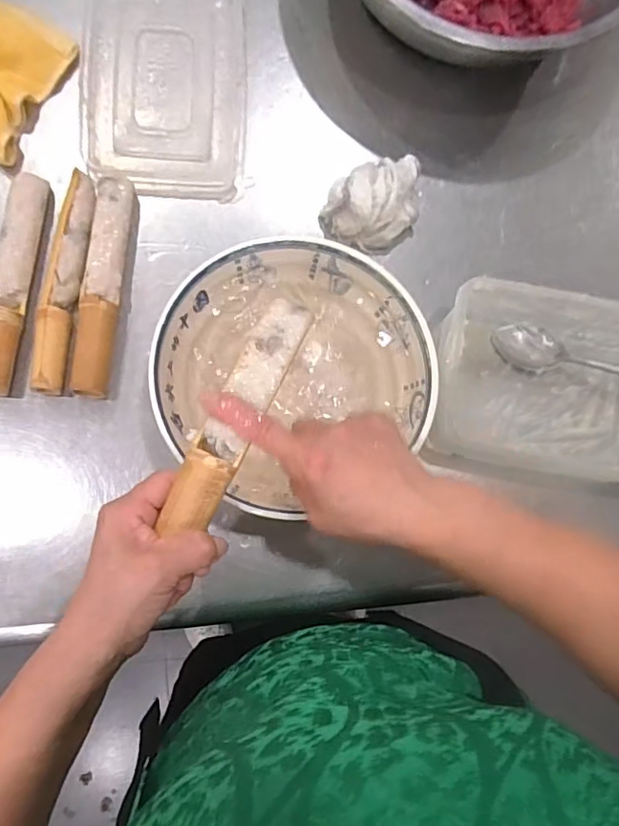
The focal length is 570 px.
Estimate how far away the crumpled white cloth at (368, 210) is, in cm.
53.3
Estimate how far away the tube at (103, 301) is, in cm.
50.0
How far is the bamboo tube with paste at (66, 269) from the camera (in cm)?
49.9
